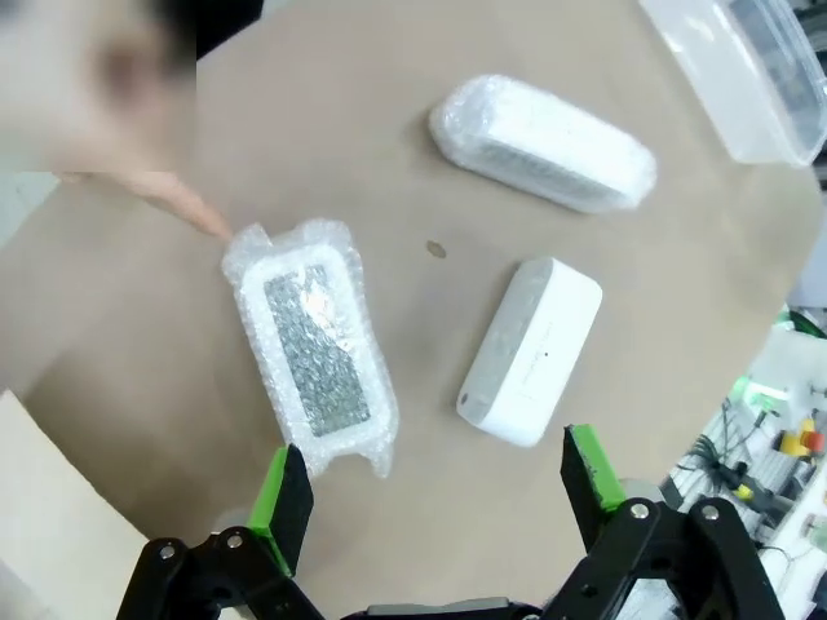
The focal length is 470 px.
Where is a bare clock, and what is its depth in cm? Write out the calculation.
Pixel: (531, 349)
Opposite edges: (491, 435), (569, 266)
Apparent size = sqrt((569 - 491)^2 + (435 - 266)^2) = 186 px
Physical size ≈ 13.3 cm
Depth = focal length * physical size / apparent size = 470 * 13.3 / 186 = 33.6 cm
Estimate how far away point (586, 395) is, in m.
0.410
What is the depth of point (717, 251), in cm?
44.7
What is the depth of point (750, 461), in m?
0.679
